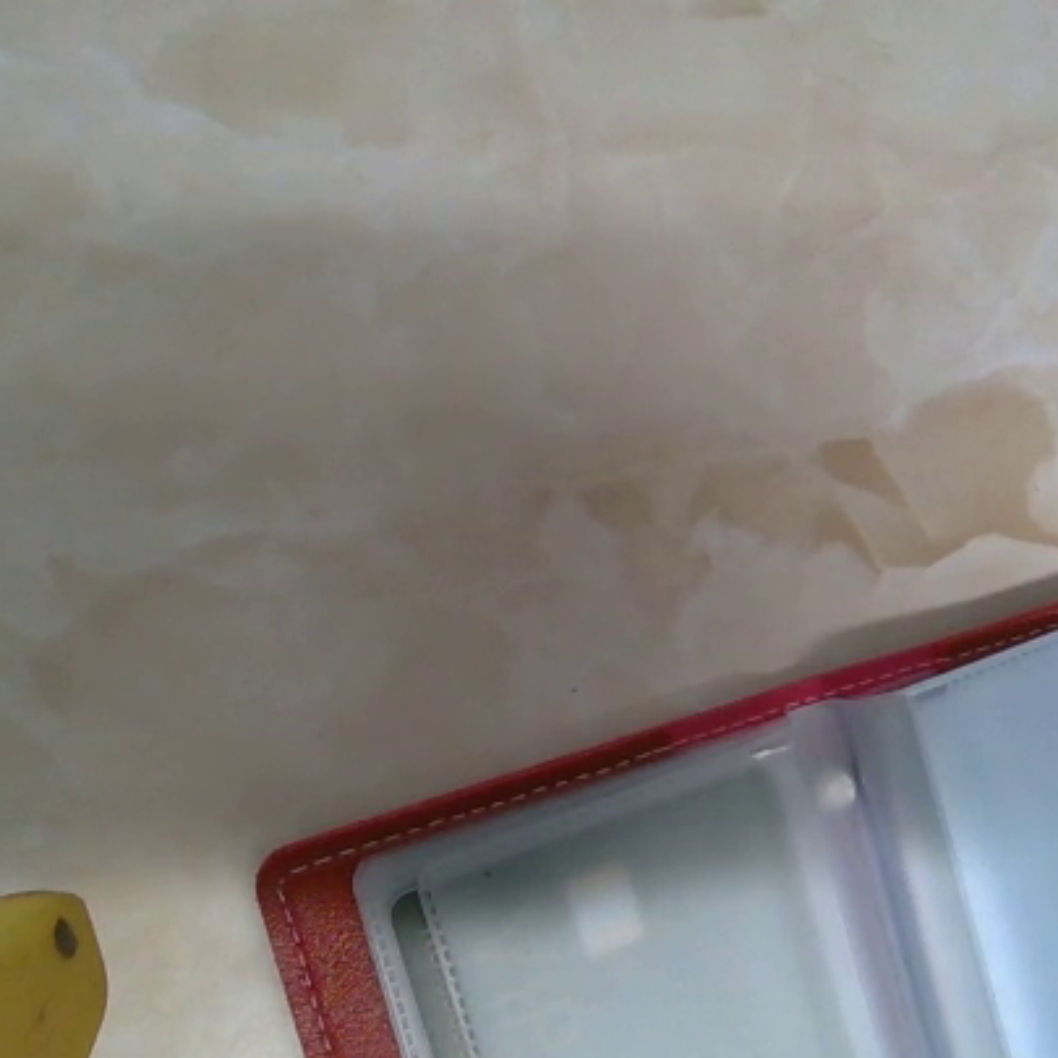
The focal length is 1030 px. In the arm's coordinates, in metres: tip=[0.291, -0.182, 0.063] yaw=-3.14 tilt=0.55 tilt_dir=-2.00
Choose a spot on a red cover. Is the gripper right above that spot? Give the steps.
Red cover: at (314, 920)
Where the gripper would land: (520, 839)
Gap right in the image ≈ -0.027 m
Gap up in the image ≈ -0.010 m
Image right, in the arm's axes = (cos(yaw), sin(yaw)) = (cos(-3.14), sin(-3.14)) = (-1.000, -0.002)
Image up, in the arm's axes = (-sin(yaw), cos(yaw)) = (0.002, -1.000)
Move = gap right · image right + gap up · image up = -0.027 · (-1.000, -0.002) + (-0.010) · (0.002, -1.000) = (0.027, 0.010) m
Goal = tip + move = (0.291, -0.182) + (0.027, 0.010) = (0.318, -0.172) m
Distance to move = √(0.027² + 0.010²) = 0.029 m
Lined up (within 0.02 m)? 0.029 ≥ 0.02, so no
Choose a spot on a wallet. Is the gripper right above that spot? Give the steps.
Wallet: at (779, 941)
Where the gripper would land: (520, 839)
Gap right in the image ≈ 0.038 m
Gap up in the image ≈ -0.016 m
Image right, in the arm's axes = (cos(yaw), sin(yaw)) = (cos(-3.14), sin(-3.14)) = (-1.000, -0.002)
Image up, in the arm's axes = (-sin(yaw), cos(yaw)) = (0.002, -1.000)
Move = gap right · image right + gap up · image up = 0.038 · (-1.000, -0.002) + (-0.016) · (0.002, -1.000) = (-0.038, 0.016) m
Goal = tip + move = (0.291, -0.182) + (-0.038, 0.016) = (0.253, -0.166) m
Distance to move = √((-0.038)² + 0.016²) = 0.041 m
Lined up (within 0.02 m)? 0.041 ≥ 0.02, so no
